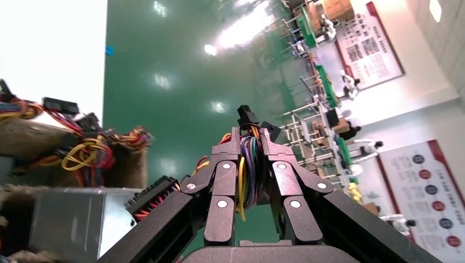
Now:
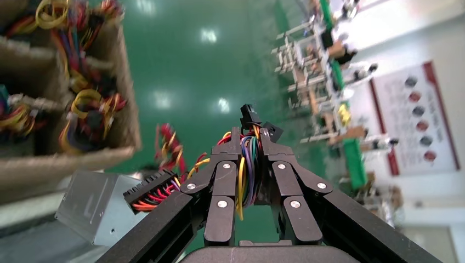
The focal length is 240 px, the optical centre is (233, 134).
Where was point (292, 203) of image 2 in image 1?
on the gripper
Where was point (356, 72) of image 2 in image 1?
[361, 146]
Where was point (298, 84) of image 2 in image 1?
[305, 160]
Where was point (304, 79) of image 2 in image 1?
[312, 155]
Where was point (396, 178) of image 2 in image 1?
out of view
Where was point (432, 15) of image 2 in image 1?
[430, 97]
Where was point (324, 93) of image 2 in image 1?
[333, 172]
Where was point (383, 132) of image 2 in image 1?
[396, 211]
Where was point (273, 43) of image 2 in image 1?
[280, 119]
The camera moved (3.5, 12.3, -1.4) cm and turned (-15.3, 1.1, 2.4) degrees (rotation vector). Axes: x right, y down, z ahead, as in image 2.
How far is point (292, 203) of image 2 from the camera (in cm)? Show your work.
In image 1: it moves with the camera, so can't triangulate
Depth by eye ≈ 8.8 cm
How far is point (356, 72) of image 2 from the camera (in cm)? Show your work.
In image 1: (361, 146)
Lens distortion: small
Corrected for the turn = (361, 146) rotated by (15.3, -1.1, -2.4) degrees = (357, 76)
Disparity in y = 76 − 72 = 4 px, too small to triangulate
Depth by eye ≈ 486.5 cm
